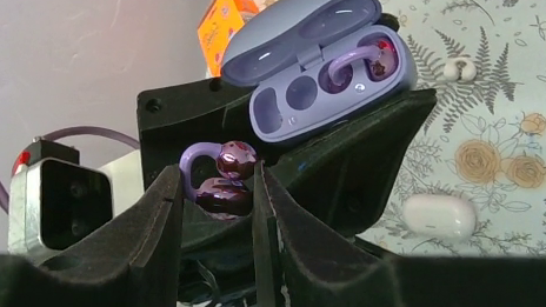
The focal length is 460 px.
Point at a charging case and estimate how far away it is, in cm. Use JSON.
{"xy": [279, 52], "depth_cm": 17.1}
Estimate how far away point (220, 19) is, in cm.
67.2
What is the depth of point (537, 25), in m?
0.371
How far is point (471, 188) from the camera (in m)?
0.414
